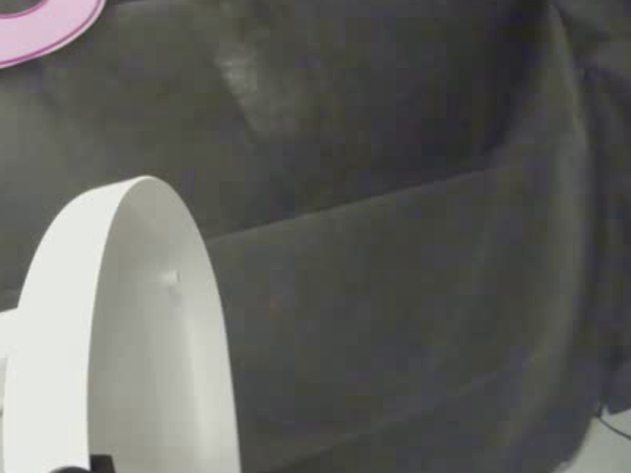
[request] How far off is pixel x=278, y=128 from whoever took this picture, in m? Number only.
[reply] 0.697
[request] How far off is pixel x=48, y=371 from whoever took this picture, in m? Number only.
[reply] 0.134
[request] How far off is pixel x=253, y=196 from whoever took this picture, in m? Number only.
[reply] 0.693
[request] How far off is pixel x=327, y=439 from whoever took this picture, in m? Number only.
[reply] 0.775
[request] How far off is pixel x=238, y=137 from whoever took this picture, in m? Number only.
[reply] 0.676
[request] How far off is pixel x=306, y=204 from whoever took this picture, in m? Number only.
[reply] 0.727
